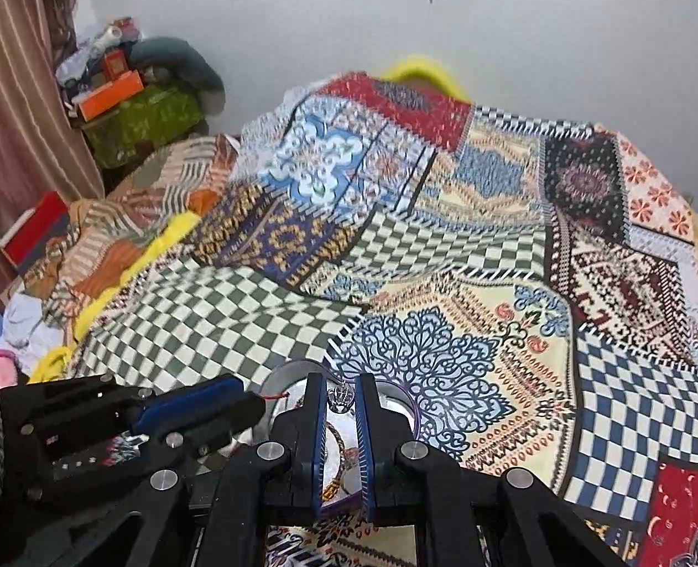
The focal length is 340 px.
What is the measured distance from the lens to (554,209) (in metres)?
0.36

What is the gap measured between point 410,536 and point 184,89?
169.4 cm

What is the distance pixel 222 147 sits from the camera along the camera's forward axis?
822 millimetres

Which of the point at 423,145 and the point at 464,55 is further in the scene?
the point at 464,55

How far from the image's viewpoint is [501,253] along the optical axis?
29.1 centimetres

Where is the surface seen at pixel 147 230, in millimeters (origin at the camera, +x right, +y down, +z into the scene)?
(-502, -138, 744)

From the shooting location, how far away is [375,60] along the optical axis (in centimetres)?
106.2

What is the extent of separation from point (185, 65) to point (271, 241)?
1291mm

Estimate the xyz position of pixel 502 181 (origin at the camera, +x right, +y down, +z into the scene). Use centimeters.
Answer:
(22.8, -15.2, 45.6)

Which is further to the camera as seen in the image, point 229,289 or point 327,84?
point 327,84

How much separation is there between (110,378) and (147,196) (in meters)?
0.86

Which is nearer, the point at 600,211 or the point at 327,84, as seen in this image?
the point at 600,211

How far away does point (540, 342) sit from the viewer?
0.21 m

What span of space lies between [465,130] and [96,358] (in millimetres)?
616

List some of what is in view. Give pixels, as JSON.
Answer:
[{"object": "small pendant", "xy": [340, 398]}]

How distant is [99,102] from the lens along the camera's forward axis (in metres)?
0.94

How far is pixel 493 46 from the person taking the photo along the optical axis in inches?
34.36

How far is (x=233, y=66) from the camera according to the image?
121.8 cm
